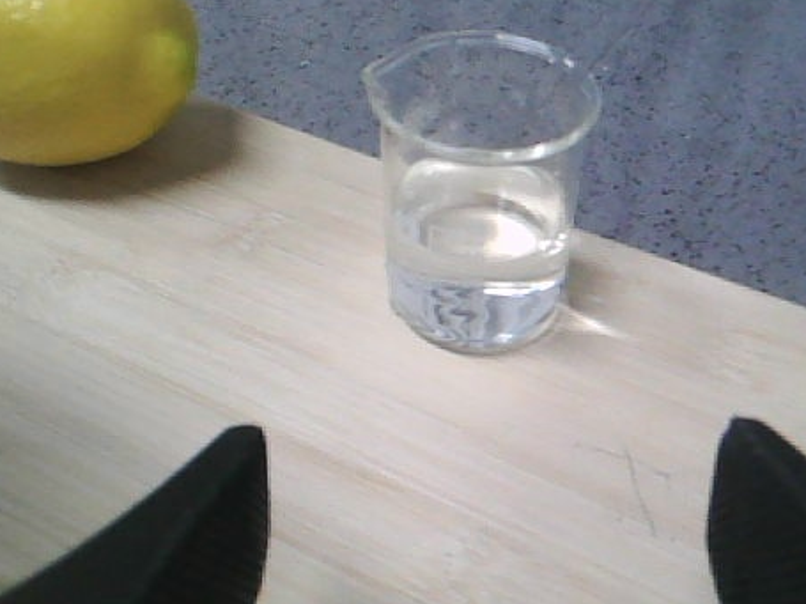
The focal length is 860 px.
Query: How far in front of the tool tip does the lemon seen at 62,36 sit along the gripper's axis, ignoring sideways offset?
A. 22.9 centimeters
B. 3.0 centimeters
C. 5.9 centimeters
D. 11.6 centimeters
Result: D. 11.6 centimeters
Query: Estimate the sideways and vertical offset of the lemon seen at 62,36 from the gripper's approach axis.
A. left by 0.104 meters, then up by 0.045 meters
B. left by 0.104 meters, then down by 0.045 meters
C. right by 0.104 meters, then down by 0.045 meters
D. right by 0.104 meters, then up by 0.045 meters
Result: A. left by 0.104 meters, then up by 0.045 meters
